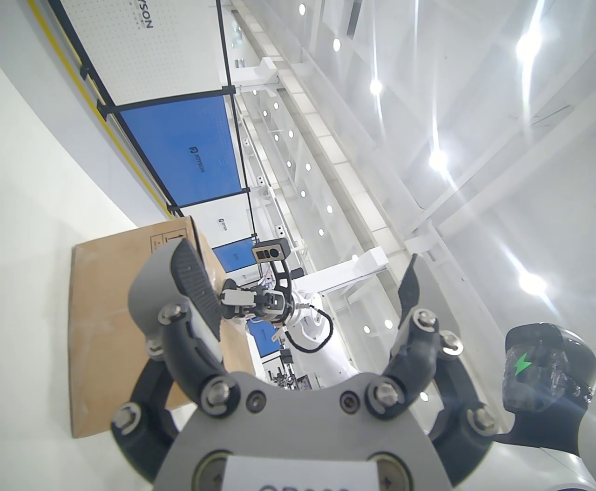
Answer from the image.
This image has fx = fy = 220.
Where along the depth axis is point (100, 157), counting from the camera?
It's roughly 163.1 cm from the lens.

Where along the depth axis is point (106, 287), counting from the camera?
It's roughly 26.3 cm from the lens.

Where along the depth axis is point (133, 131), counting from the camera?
It's roughly 202.7 cm from the lens.

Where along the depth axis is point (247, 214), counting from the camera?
It's roughly 351.6 cm from the lens.

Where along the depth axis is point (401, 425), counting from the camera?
It's roughly 5.3 cm from the lens.

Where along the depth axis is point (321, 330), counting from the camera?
It's roughly 41.9 cm from the lens.

